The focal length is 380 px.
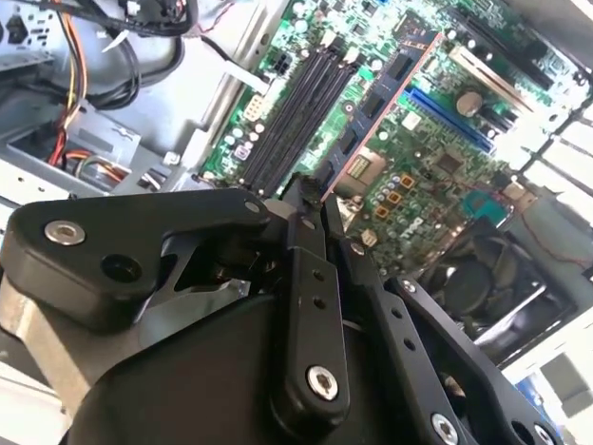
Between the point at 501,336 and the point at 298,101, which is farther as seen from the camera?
the point at 298,101

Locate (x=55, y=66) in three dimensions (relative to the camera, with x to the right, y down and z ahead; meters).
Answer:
(-0.197, -0.128, 0.305)

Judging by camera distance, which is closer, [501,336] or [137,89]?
[501,336]

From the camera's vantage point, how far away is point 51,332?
2.50 inches

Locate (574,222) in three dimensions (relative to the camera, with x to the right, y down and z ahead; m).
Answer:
(0.202, 0.000, 0.270)

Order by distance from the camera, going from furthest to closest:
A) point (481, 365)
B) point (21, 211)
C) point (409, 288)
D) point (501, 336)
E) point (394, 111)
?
point (394, 111), point (501, 336), point (409, 288), point (481, 365), point (21, 211)

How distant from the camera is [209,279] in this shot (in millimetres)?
105

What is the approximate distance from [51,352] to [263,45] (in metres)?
0.290

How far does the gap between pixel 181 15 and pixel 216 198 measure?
222 millimetres

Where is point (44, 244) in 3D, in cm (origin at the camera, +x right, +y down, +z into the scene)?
(-4.4, 0.4, 6.5)

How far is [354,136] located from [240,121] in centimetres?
18.9

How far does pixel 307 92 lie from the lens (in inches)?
11.95

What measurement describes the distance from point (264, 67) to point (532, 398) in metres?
0.416

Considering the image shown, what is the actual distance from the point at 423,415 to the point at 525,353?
0.723ft

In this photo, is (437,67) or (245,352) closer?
(245,352)

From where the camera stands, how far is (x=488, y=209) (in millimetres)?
330

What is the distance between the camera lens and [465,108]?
30.8cm

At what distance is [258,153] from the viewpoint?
0.329 metres

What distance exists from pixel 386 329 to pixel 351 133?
9.5 cm

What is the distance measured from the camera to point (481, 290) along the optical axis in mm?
273

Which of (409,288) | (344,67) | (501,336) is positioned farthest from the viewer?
(344,67)

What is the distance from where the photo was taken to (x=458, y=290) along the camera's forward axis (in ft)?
0.965

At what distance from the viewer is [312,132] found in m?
0.320
